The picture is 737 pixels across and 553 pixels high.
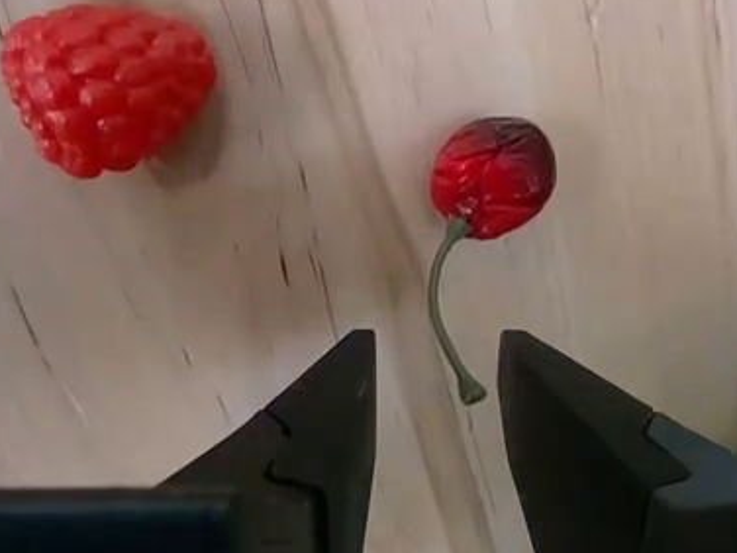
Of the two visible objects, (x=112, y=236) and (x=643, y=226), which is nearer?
(x=112, y=236)

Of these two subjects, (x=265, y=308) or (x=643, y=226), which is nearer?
(x=265, y=308)

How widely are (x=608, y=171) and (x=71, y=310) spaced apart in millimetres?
108

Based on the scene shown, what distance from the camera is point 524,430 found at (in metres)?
0.092

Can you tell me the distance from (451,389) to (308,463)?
76 millimetres

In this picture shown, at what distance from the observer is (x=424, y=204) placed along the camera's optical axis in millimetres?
122

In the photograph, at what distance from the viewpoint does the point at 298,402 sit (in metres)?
0.077

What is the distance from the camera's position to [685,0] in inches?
5.13

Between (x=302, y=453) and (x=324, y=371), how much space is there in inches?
0.90

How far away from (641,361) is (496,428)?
41mm

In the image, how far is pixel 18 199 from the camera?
99 millimetres

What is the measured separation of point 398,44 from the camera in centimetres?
11.2

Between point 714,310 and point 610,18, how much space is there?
7.8 centimetres

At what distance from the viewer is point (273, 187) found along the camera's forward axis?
111mm

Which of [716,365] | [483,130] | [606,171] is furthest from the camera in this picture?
[716,365]

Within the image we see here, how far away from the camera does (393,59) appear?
11.3 cm

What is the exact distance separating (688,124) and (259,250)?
0.099 metres

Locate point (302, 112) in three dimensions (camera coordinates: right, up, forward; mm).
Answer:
(-11, 28, 110)

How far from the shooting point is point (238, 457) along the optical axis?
0.211 feet

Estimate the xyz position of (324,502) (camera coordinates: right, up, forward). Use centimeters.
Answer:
(-0.4, -2.1, 6.1)

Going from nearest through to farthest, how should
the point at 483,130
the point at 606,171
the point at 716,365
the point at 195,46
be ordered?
the point at 195,46
the point at 483,130
the point at 606,171
the point at 716,365

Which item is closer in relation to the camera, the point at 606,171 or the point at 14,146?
the point at 14,146

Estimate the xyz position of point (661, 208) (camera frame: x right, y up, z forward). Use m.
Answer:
(0.067, 0.015, 0.142)
